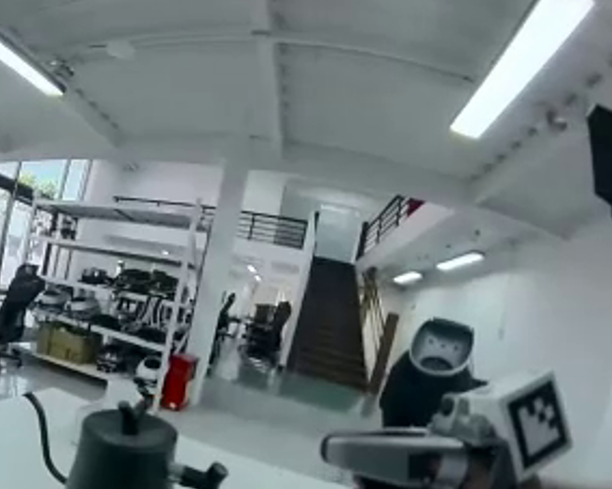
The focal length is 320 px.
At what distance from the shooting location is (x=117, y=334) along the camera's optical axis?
247.1cm

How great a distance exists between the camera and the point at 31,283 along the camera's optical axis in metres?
2.242

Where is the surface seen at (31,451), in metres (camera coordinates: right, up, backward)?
(-0.438, -0.327, -0.327)

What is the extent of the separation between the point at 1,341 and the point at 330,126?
3.639 meters

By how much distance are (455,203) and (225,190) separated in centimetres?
229.8

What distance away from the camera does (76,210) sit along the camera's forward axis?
2.967m

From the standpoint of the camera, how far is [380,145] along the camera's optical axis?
10.825 ft

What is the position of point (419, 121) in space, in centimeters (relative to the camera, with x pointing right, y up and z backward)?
(94.0, 100.8, -283.8)

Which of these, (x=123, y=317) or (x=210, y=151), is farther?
(x=210, y=151)

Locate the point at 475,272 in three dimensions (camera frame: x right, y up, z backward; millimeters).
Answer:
(2428, -299, -4827)

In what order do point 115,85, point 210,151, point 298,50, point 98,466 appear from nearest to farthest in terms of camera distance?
1. point 98,466
2. point 298,50
3. point 115,85
4. point 210,151

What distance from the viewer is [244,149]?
3.438 m

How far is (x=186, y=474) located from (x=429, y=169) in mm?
3685

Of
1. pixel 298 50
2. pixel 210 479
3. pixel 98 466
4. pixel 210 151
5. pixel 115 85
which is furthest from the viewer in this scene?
pixel 210 151

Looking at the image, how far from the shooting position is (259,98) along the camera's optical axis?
9.183 feet

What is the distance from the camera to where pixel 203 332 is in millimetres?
3019

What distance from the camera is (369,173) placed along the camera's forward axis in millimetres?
3471

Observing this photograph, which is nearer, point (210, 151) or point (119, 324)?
point (119, 324)

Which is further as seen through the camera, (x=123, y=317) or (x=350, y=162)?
(x=350, y=162)

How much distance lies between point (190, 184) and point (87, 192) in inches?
65.62

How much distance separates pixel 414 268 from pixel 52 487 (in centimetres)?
531.9

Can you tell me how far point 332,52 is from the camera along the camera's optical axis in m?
2.235

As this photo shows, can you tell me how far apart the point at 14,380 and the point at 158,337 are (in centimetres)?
142.7
